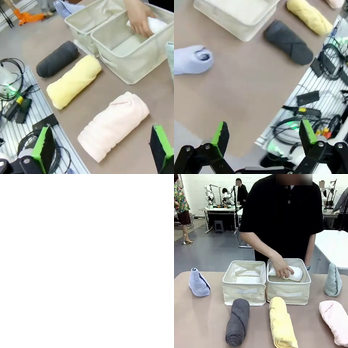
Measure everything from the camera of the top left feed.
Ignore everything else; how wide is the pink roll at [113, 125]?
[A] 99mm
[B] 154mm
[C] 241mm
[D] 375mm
A
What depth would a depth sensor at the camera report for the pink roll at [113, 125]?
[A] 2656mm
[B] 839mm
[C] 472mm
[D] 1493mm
C
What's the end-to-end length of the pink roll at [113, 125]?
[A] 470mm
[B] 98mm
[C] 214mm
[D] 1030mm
C
